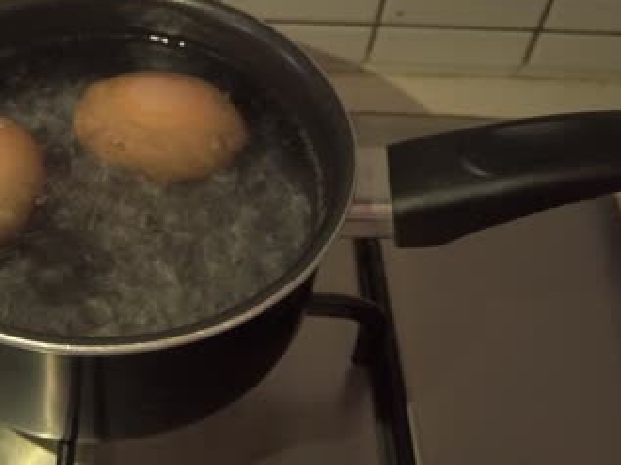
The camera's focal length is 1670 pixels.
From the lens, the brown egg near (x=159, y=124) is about 54.5 cm away.
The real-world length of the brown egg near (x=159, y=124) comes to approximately 5.6 cm.
